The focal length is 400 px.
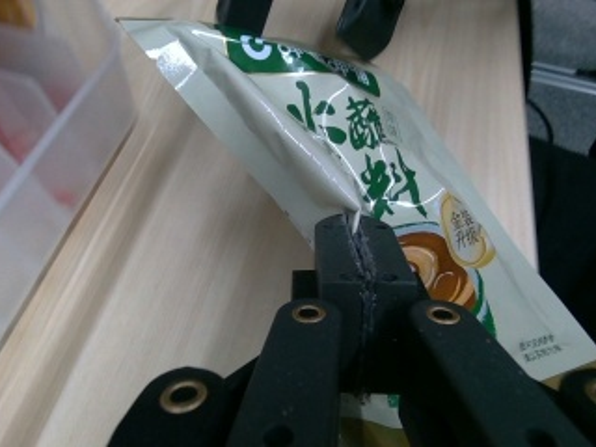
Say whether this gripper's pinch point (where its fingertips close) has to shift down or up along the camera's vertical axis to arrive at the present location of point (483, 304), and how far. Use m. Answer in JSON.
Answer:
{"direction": "down", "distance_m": 0.020}

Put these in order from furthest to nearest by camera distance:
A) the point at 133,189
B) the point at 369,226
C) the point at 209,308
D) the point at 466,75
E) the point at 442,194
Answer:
the point at 466,75 → the point at 133,189 → the point at 209,308 → the point at 442,194 → the point at 369,226

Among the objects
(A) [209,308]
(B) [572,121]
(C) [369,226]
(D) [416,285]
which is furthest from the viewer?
(B) [572,121]

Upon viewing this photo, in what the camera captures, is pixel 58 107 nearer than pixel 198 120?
Yes

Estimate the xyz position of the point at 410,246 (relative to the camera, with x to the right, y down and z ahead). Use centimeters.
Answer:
(3.5, 0.7, 12.4)

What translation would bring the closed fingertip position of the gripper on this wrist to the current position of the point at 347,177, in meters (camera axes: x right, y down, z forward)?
(0.000, -0.020, 0.011)

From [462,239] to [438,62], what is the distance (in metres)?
0.171

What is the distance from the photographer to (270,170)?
4.93 inches

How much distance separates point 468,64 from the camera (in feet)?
0.861

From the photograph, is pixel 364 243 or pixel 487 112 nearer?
pixel 364 243

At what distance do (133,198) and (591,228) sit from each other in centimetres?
30.3

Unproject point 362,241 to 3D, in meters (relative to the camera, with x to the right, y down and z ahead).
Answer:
(0.016, 0.004, 0.098)

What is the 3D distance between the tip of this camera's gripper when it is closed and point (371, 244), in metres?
0.019

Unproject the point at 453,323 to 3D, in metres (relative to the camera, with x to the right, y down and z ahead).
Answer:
(0.027, 0.017, 0.068)

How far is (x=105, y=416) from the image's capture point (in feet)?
0.503

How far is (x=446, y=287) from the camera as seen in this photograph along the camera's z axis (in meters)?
0.124

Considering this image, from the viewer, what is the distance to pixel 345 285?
78mm

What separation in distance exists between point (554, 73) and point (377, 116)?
1.465m

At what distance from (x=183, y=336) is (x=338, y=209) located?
0.303 feet

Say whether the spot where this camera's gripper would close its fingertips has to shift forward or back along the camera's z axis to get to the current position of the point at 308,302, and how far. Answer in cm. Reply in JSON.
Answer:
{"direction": "back", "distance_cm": 3.8}

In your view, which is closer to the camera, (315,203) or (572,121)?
(315,203)

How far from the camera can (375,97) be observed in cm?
15.8

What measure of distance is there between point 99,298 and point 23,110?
0.266 feet

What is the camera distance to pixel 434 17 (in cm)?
28.7

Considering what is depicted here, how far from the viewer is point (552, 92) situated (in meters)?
1.246

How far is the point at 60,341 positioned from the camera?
16.7 centimetres

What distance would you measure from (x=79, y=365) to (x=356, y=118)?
14.4cm
